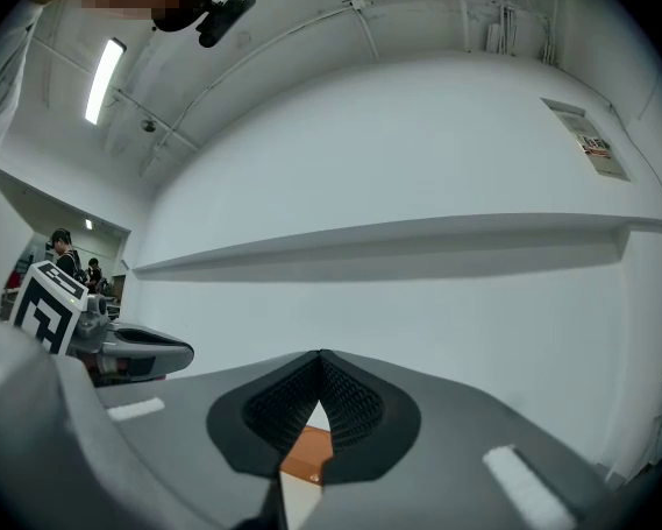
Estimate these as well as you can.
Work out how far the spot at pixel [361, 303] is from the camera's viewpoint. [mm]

I'd estimate 626mm.

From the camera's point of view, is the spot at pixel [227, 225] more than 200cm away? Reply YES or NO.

NO

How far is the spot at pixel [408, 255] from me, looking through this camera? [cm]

Roughly 60.5cm from the viewpoint.

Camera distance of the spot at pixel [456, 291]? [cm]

It's 51.2cm away.

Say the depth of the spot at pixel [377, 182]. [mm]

Maybe 558mm.

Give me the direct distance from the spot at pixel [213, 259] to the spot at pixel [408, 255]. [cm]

Around 110.8cm.

